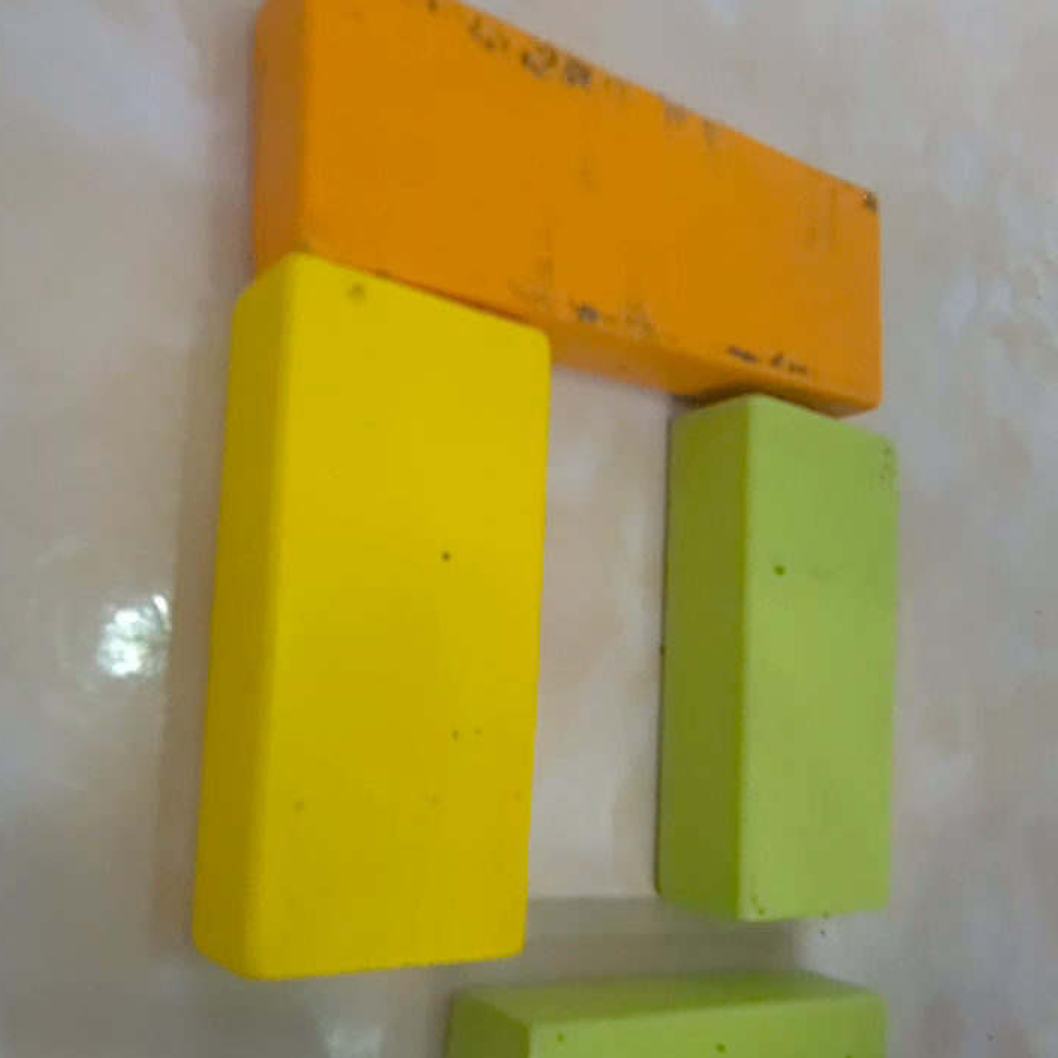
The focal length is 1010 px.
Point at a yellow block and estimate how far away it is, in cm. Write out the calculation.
Location: (368, 620)
Endpoints: (357, 973), (393, 283)
Span in the image = √((393 - 357)² + (973 - 283)²) = 691 px
Real span ≈ 6.0 cm
Depth = focal length × real span / span in the image = 1010 × 6.0 / 691 = 8.8 cm
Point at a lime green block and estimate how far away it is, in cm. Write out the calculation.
Location: (777, 660)
Endpoints: (772, 921), (785, 401)
Span in the image = √((785 - 772)² + (921 - 401)²) = 520 px
Real span ≈ 6.0 cm
Depth = focal length × real span / span in the image = 1010 × 6.0 / 520 = 11.7 cm
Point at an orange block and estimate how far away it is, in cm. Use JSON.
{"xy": [563, 178], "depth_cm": 10.7}
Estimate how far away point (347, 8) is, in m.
0.09
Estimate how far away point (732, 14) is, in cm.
14.4
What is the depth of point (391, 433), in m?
0.09
